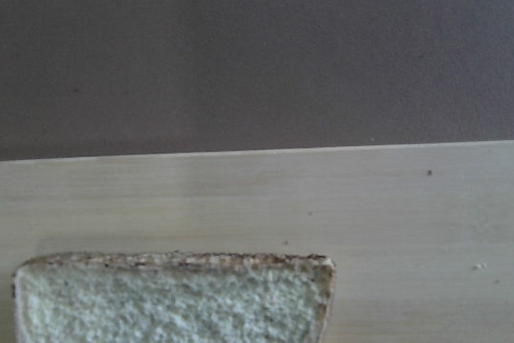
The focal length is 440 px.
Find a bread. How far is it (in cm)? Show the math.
Pixel: (163, 342)
Opposite edges: (17, 338), (320, 338)
Size in the image = 320 − 17 = 303 px
Physical size ≈ 10.7 cm
Depth = focal length × physical size ÷ size in the image = 440 × 10.7 ÷ 303 = 15.5 cm
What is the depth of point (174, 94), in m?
0.175
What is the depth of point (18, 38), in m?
0.180
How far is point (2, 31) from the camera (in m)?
0.180
